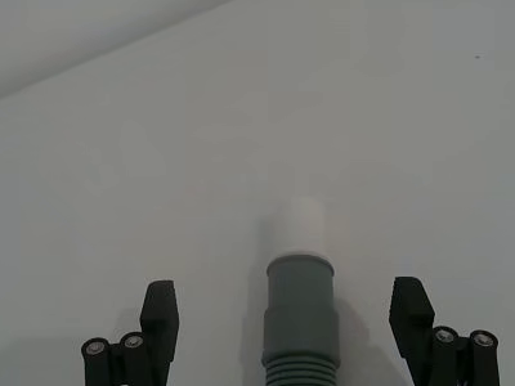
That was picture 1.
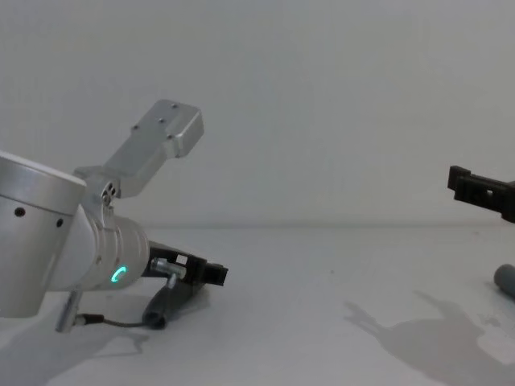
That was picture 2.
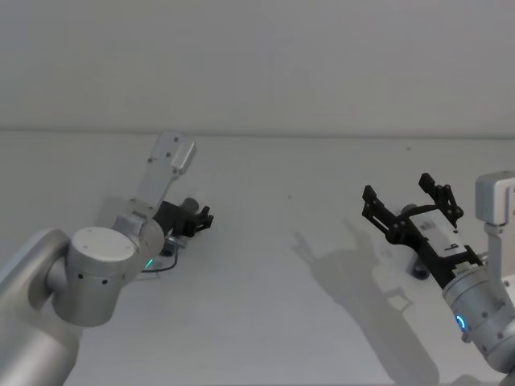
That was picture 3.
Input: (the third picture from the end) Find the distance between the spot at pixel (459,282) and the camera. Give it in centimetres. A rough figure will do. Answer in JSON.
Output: {"answer_cm": 18}
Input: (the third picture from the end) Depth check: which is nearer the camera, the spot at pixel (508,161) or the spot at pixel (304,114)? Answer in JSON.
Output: {"answer": "spot at pixel (508,161)"}
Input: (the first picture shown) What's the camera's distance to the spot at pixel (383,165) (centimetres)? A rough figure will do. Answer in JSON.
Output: {"answer_cm": 22}
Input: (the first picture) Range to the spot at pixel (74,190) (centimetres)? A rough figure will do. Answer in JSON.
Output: {"answer_cm": 24}
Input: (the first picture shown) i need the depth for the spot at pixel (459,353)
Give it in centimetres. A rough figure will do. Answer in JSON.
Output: {"answer_cm": 13}
